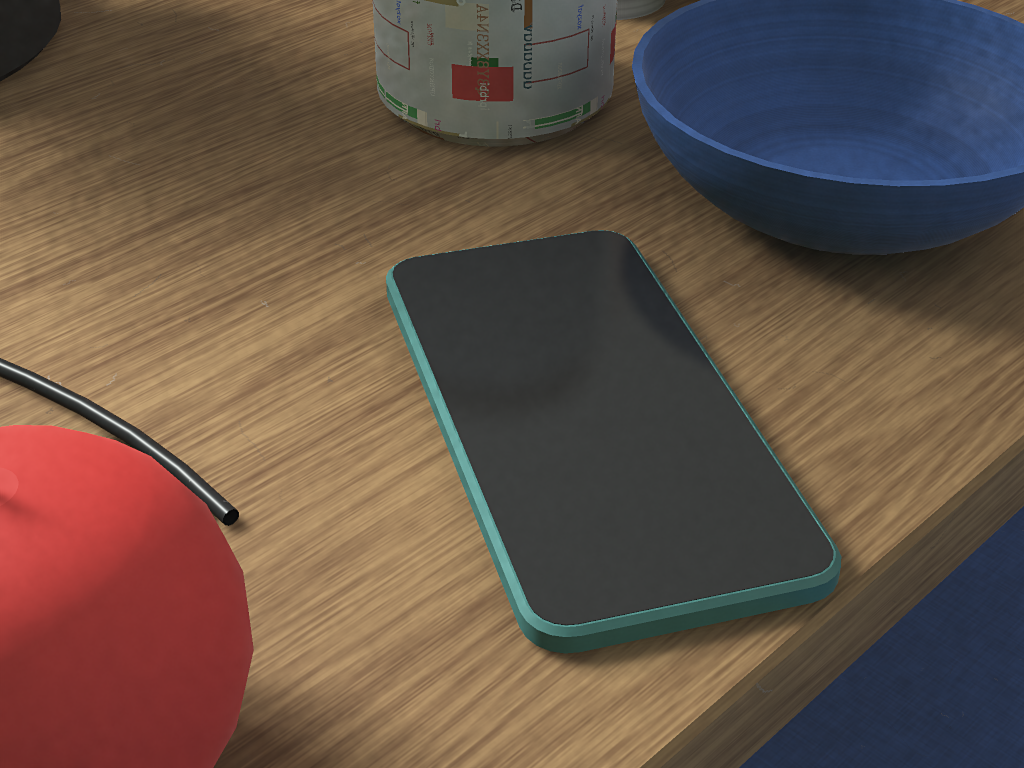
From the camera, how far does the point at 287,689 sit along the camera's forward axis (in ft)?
1.05

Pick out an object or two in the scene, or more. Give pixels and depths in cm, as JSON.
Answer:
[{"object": "bowl", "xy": [842, 117], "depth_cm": 51.4}]

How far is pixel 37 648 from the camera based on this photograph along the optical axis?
9.50 inches

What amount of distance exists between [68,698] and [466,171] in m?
0.29

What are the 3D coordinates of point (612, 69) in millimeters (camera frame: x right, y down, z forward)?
(35, -108, 524)

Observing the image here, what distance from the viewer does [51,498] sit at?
0.840 ft

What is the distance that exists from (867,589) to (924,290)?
126 mm

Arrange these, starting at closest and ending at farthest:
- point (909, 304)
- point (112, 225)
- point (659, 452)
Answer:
point (659, 452) → point (909, 304) → point (112, 225)

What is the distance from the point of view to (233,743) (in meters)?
0.31

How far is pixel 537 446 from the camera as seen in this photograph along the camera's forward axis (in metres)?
0.37

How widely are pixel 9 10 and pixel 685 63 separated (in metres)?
0.24

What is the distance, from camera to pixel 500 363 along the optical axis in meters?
0.40

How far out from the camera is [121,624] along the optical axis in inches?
9.78

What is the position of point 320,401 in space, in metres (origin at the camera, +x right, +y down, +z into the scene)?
(-0.050, 0.005, 0.400)

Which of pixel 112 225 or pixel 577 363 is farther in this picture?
pixel 112 225

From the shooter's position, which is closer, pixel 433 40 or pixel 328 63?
pixel 433 40

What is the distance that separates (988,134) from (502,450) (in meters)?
0.22

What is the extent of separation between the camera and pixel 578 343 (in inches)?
16.05
